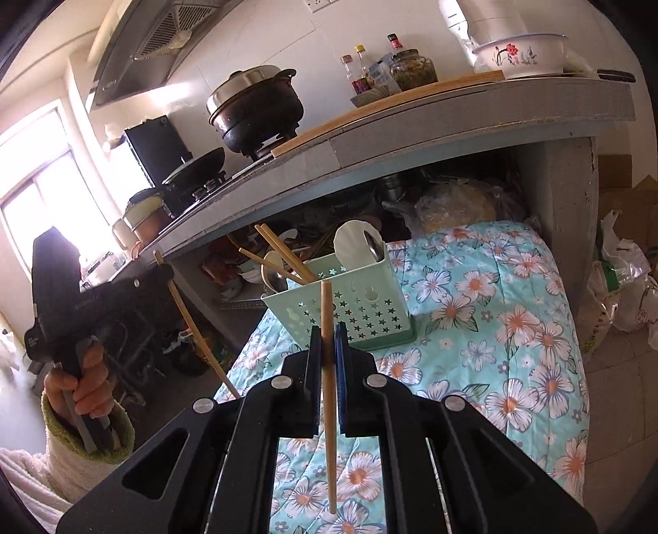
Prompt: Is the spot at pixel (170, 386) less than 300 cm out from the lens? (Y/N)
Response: Y

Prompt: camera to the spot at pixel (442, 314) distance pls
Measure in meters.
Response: The depth is 0.344 m.

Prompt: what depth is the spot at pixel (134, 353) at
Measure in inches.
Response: Its depth is about 46.3 in.

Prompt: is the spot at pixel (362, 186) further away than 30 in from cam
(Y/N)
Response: Y

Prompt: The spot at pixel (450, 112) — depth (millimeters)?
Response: Estimated at 286 mm.

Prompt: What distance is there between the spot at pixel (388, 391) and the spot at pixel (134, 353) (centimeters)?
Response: My estimate is 170.2 cm.

